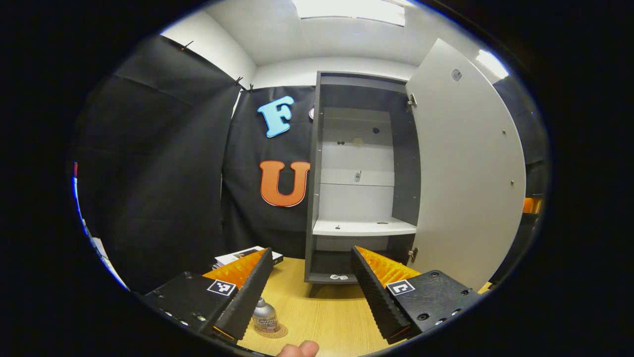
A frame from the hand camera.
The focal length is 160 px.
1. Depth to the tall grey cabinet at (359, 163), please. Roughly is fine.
28 in
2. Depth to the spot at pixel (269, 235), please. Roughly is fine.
33 in
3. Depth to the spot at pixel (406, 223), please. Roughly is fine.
19 in
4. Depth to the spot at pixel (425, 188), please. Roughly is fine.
16 in
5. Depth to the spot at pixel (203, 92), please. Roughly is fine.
26 in
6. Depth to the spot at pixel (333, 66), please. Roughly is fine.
54 in
